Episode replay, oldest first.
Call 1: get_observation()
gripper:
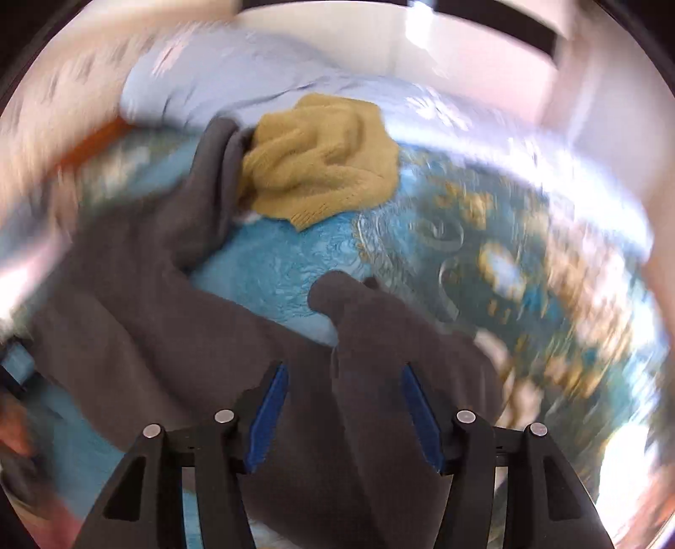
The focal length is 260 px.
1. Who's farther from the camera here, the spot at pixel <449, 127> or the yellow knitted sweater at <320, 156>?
the spot at pixel <449, 127>
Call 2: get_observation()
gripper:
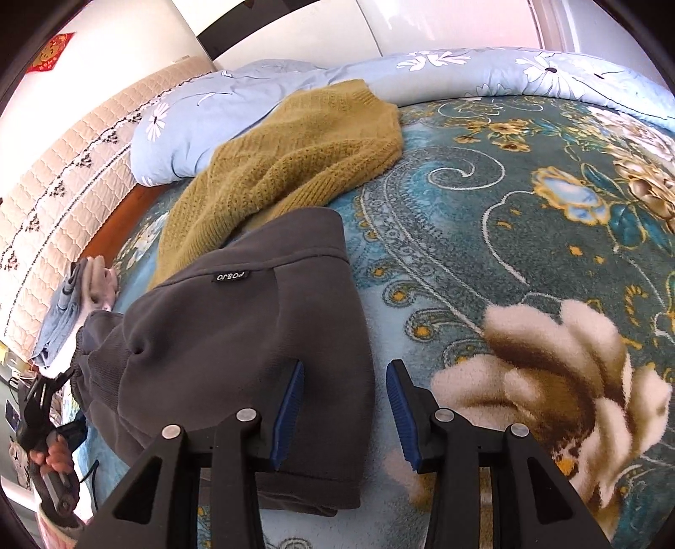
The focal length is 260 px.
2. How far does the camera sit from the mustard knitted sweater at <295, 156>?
~252 mm
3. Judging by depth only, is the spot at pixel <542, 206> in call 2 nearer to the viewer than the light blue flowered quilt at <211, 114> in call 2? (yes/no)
yes
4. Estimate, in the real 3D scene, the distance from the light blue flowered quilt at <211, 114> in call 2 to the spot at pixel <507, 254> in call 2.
~834 mm
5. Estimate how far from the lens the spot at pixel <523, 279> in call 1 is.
~279 mm
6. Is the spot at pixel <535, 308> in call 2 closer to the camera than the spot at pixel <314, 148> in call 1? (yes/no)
yes
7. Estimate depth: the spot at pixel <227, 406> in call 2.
~116 mm
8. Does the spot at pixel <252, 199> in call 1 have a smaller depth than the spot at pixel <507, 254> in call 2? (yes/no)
no
